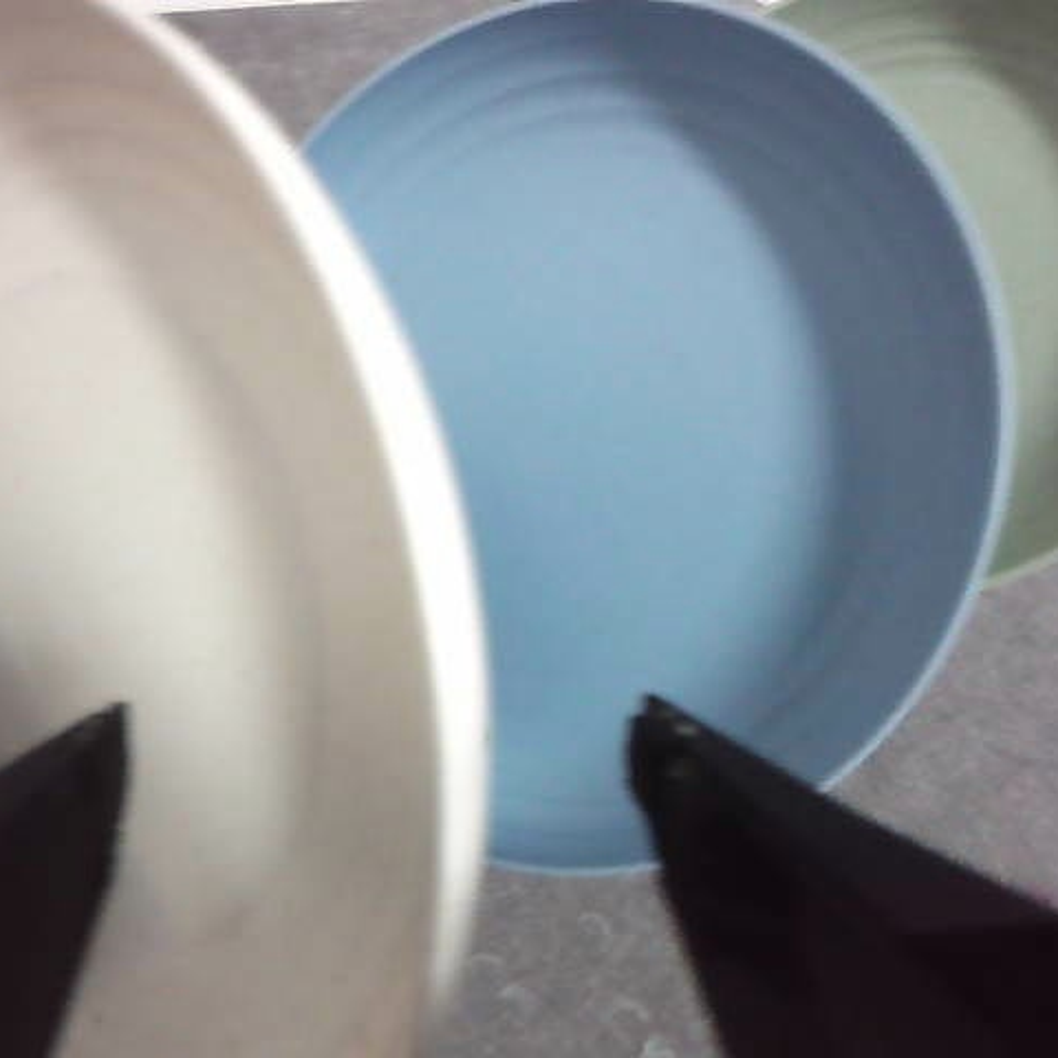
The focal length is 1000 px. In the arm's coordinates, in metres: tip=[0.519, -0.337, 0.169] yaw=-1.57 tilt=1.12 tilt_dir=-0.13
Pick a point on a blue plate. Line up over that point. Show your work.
Blue plate: at (697, 303)
Spot straight below the gripper: (381, 732)
Error right in the image ≈ 0.079 m
Error up in the image ≈ 0.131 m
Image right, in the arm's axes = (cos(yaw), sin(yaw)) = (cos(-1.57), sin(-1.57)) = (0.001, -1.000)
Image up, in the arm's axes = (-sin(yaw), cos(yaw)) = (1.000, 0.001)
Move = error right × image right + error up × image up = 0.079 × (0.001, -1.000) + 0.131 × (1.000, 0.001) = (0.131, -0.079) m
Goal = tip + move = (0.519, -0.337) + (0.131, -0.079) = (0.650, -0.416) m
Distance to move = √(0.131² + (-0.079)²) = 0.153 m
Lined up already (within 0.02 m)? 0.153 ≥ 0.02, so no
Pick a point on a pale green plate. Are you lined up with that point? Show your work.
Pale green plate: at (975, 71)
Spot straight below the gripper: (381, 732)
Error right in the image ≈ 0.185 m
Error up in the image ≈ 0.247 m
Image right, in the arm's axes = (cos(yaw), sin(yaw)) = (cos(-1.57), sin(-1.57)) = (0.001, -1.000)
Image up, in the arm's axes = (-sin(yaw), cos(yaw)) = (1.000, 0.001)
Move = error right × image right + error up × image up = 0.185 × (0.001, -1.000) + 0.247 × (1.000, 0.001) = (0.247, -0.185) m
Goal = tip + move = (0.519, -0.337) + (0.247, -0.185) = (0.766, -0.522) m
Distance to move = √(0.247² + (-0.185)²) = 0.309 m
Lined up (within 0.02 m)? 0.309 ≥ 0.02, so no
